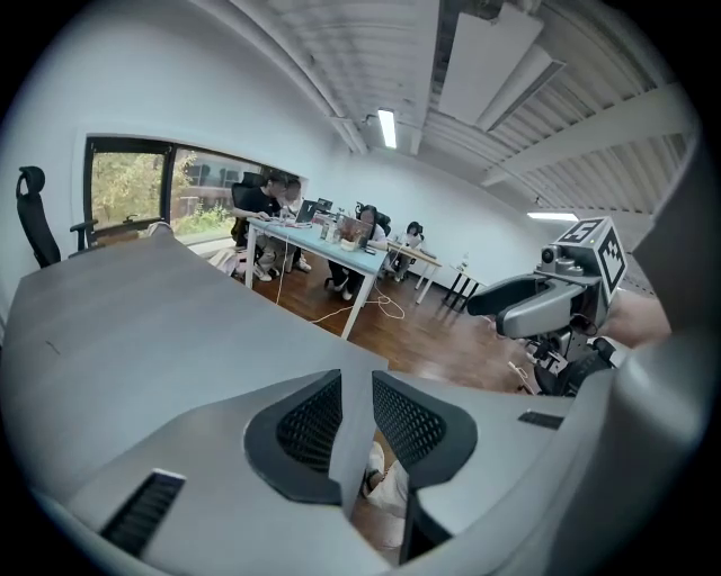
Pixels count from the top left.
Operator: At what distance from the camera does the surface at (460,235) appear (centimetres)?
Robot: 359.0
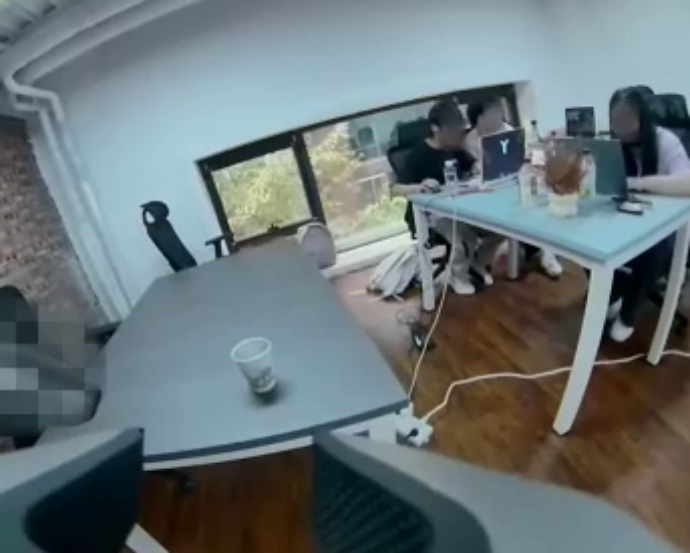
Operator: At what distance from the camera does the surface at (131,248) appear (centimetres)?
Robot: 212.1
